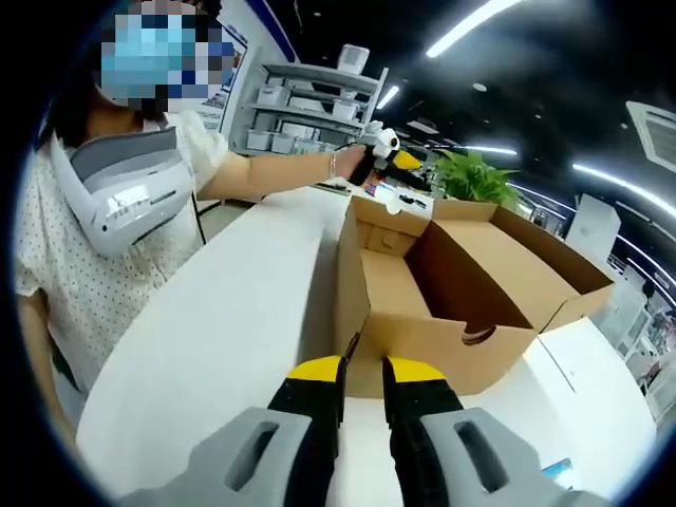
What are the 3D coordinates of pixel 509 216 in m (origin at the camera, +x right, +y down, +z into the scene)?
(0.298, -0.081, 0.353)

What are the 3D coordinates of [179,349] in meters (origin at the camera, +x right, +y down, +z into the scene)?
(-0.147, 0.076, 0.128)

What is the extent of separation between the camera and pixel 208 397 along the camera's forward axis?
0.11 m

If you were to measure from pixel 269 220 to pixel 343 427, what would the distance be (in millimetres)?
381

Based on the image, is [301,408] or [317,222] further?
[317,222]

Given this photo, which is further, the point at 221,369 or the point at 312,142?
the point at 312,142

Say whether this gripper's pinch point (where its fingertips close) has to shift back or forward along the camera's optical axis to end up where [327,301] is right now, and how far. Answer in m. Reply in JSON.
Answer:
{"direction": "forward", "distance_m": 0.126}

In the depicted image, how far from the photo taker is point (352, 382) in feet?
0.45

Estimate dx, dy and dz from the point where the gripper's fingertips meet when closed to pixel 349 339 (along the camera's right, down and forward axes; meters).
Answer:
(-0.016, -0.001, 0.012)

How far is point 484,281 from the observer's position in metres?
0.22

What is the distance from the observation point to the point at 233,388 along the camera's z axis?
125 mm

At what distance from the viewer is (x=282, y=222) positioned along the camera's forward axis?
42.0cm

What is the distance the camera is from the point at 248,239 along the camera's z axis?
1.055 ft

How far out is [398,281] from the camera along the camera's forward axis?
33.2 centimetres

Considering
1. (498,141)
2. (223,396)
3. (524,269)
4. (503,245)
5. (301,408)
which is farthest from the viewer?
(498,141)

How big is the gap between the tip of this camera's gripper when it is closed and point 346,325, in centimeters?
3.3

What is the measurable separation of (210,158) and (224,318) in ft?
1.06

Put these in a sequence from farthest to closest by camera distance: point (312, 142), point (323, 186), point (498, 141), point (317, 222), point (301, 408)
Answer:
point (498, 141)
point (312, 142)
point (323, 186)
point (317, 222)
point (301, 408)

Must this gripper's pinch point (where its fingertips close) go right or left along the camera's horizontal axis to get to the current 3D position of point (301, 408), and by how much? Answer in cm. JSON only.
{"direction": "left", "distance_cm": 3.1}

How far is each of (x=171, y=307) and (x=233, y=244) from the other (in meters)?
0.15

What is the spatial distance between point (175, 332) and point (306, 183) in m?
0.39

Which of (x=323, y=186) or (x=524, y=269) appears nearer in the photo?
(x=524, y=269)

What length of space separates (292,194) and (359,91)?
260.9 centimetres

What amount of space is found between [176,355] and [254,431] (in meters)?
0.14

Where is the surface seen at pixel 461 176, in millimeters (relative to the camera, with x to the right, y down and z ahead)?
(360, -278, 669)

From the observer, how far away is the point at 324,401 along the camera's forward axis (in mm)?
70

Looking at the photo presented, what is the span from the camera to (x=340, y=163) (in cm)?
43.1
